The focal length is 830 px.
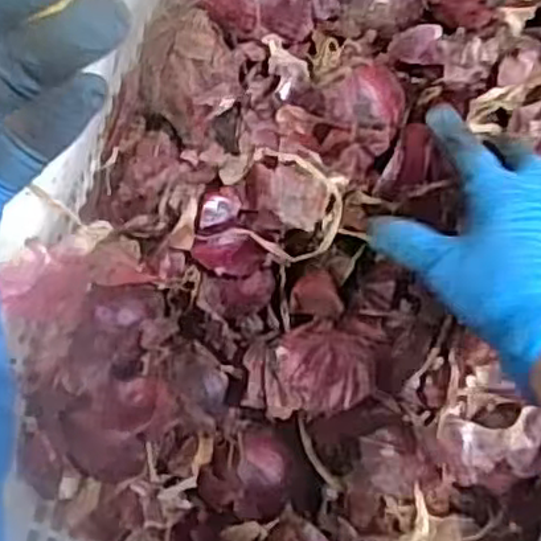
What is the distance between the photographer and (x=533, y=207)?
0.470 meters

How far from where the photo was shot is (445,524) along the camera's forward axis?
620 mm

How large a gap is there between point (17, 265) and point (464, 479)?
352 mm

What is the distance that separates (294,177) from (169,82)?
10.0cm

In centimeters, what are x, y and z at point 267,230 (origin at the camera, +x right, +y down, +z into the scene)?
(-0.3, -2.6, 55.0)

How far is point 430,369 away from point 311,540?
0.477 feet

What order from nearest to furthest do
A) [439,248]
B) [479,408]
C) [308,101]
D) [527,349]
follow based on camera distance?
[527,349]
[439,248]
[308,101]
[479,408]

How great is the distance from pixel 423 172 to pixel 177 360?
0.207 meters

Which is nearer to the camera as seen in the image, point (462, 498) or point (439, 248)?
point (439, 248)

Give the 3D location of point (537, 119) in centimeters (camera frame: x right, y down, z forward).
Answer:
(16.5, -9.6, 55.6)

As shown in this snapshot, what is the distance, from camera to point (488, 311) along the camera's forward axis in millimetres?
443

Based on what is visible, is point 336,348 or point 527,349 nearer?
point 527,349

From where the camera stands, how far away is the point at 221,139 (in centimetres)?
55.3

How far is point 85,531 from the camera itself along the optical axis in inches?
22.65

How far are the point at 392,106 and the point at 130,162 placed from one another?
0.571ft

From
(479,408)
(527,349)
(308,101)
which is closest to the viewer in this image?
(527,349)

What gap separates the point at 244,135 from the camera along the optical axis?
54.8 cm

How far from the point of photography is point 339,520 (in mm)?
590

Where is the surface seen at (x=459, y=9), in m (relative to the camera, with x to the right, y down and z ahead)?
(0.122, -0.173, 0.575)

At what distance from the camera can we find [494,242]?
0.460 metres

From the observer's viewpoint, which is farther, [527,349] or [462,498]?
[462,498]

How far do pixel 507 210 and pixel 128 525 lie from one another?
32.8cm

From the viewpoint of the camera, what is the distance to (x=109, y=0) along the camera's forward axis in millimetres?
201
